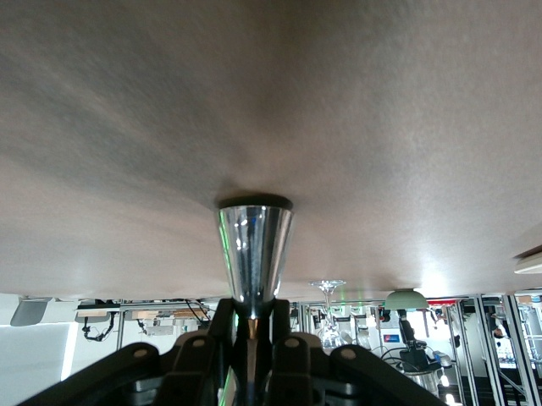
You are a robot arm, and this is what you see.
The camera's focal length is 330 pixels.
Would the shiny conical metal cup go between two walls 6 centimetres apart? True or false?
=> true
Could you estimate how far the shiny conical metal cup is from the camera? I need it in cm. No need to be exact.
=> around 14 centimetres
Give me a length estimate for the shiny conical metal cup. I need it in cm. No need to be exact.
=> around 5 centimetres
